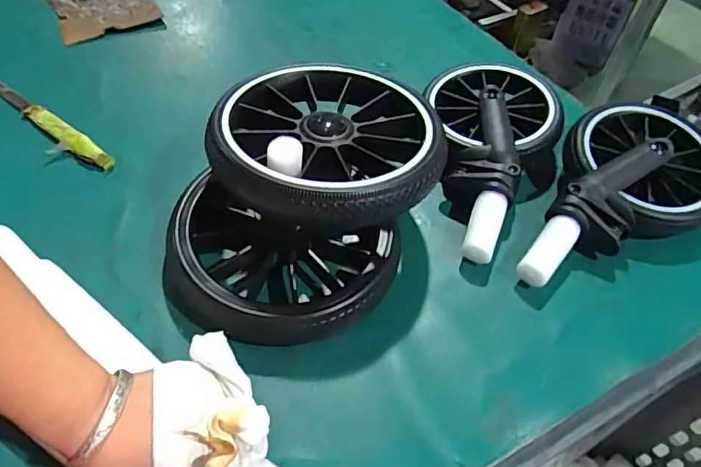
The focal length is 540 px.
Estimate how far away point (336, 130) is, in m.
0.50
